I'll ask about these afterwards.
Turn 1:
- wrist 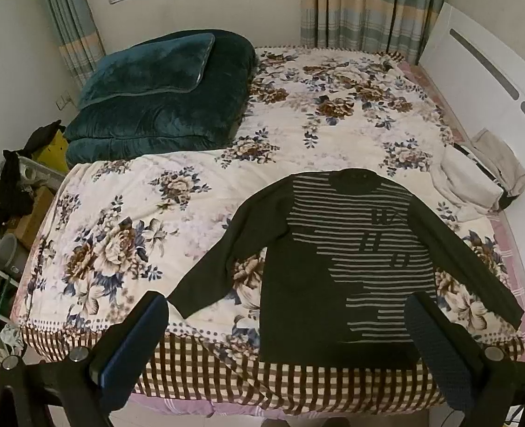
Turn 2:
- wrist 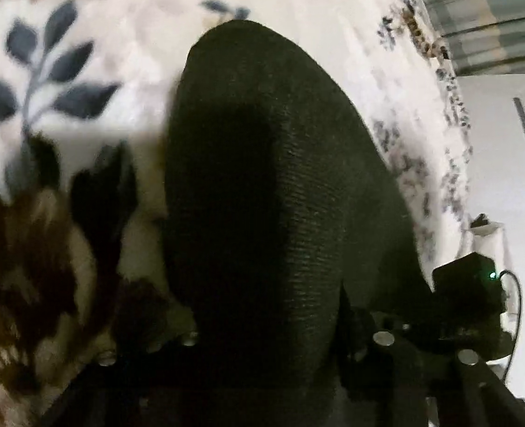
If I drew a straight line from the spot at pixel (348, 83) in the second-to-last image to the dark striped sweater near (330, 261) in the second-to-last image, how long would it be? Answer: About 908 mm, straight-line.
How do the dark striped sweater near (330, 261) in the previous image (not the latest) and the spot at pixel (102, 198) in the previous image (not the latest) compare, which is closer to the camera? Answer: The dark striped sweater near (330, 261) in the previous image (not the latest) is nearer.
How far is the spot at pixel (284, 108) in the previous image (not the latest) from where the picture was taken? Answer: Somewhere near 1147 mm.
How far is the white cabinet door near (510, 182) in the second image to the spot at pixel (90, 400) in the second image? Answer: About 1215 mm apart.
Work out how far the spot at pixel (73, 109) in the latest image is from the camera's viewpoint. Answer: Depth: 88 mm.
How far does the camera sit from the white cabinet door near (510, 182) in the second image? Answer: Around 764 mm.
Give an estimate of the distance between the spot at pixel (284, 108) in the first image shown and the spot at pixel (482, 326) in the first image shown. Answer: Close to 1094 mm.
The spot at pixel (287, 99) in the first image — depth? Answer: 1182 mm or so.
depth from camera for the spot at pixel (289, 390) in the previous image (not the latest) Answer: It's about 580 mm away.
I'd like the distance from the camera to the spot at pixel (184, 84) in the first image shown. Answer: Approximately 1056 mm.
